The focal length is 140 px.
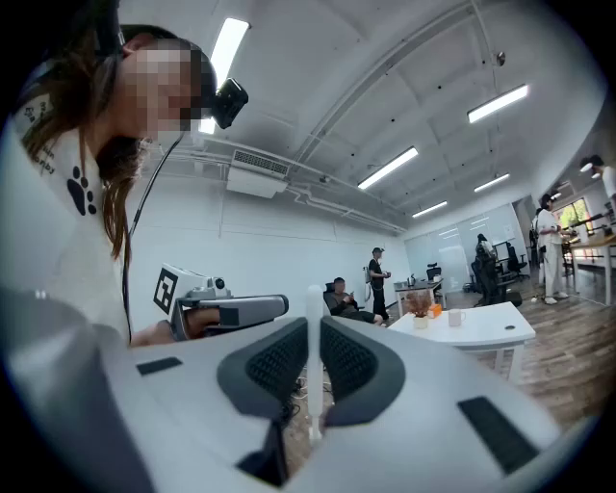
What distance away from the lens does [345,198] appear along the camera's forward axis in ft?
12.992

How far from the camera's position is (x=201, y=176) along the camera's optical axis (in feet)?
7.014

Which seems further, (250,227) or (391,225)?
(391,225)

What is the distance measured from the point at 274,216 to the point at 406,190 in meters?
4.361

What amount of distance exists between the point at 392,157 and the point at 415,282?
3008mm

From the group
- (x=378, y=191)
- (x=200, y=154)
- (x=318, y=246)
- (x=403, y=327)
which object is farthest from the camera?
(x=378, y=191)

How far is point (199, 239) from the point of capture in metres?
2.009

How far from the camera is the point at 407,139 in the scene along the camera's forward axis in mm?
2309

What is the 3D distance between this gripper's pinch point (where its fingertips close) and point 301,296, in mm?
2785

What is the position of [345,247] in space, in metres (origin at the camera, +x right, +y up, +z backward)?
(0.868, -0.067, -3.691)

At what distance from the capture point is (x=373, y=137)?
232.7cm

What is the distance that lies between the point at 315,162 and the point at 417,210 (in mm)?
4751

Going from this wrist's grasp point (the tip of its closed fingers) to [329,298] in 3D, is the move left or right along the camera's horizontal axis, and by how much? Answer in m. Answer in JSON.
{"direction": "right", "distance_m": 0.318}

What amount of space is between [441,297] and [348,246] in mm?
3357

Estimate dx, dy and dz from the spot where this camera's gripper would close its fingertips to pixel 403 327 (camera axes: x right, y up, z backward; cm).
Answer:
(67.8, -54.7, -76.4)

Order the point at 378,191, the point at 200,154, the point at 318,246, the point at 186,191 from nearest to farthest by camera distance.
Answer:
1. the point at 200,154
2. the point at 186,191
3. the point at 318,246
4. the point at 378,191

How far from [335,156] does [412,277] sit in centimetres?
323.2

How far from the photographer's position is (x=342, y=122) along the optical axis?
203.6cm

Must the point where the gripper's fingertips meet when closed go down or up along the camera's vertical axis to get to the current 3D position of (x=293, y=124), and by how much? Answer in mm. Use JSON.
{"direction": "up", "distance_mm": 1911}

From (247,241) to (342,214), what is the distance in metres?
2.185

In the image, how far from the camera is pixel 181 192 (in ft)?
6.386

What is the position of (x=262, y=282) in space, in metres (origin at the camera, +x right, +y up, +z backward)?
(-0.847, -0.644, -2.401)

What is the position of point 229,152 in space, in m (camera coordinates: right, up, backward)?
(-1.427, 1.619, -2.093)

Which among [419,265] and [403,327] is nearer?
[403,327]

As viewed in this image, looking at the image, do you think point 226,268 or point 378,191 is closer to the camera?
point 226,268

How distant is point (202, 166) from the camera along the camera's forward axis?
1960 mm

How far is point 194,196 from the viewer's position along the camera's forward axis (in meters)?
2.073
